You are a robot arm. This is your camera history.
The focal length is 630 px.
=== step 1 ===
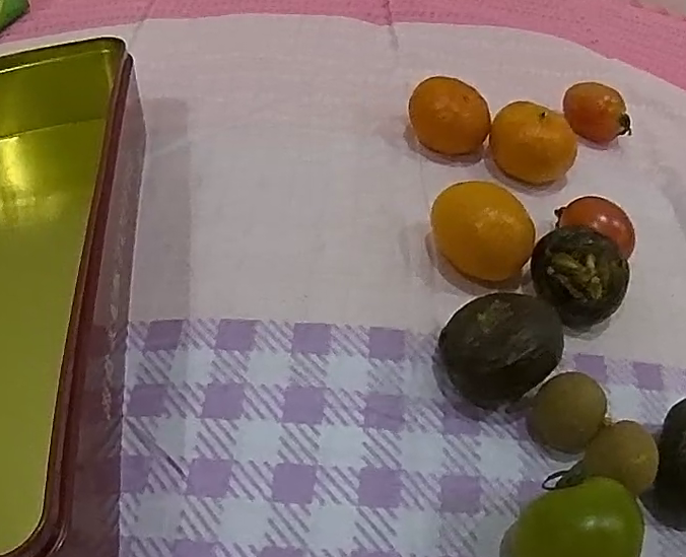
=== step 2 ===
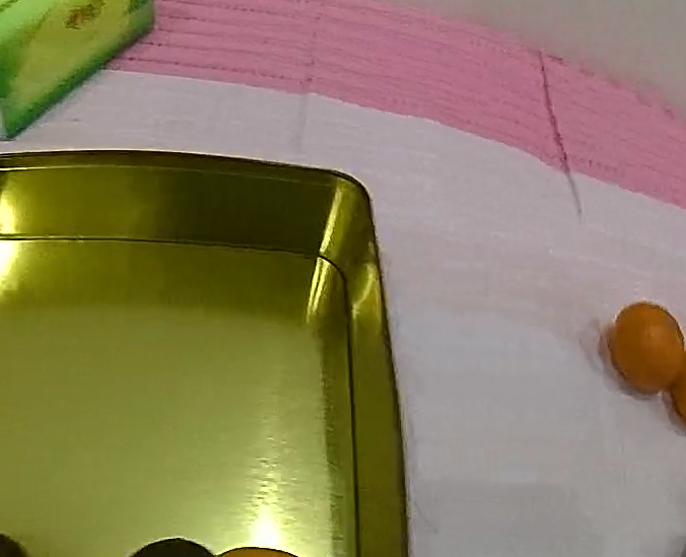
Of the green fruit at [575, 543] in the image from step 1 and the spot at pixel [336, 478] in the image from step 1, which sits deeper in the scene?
the spot at pixel [336, 478] in the image from step 1
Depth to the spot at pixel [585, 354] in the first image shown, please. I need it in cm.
around 21.7 cm
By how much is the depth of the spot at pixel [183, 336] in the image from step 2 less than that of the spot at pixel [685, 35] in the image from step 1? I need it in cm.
22.4 cm
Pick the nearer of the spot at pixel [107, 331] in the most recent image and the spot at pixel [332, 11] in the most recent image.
the spot at pixel [107, 331] in the most recent image
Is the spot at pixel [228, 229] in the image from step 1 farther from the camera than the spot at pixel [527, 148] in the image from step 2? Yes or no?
no
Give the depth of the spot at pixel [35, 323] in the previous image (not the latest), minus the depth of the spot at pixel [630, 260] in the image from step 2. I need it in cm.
-11.0 cm
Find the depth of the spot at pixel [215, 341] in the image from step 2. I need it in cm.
around 22.4 cm
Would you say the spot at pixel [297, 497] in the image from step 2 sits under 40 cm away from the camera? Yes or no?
yes
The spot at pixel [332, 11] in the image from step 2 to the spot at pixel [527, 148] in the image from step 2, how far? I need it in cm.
around 16.3 cm
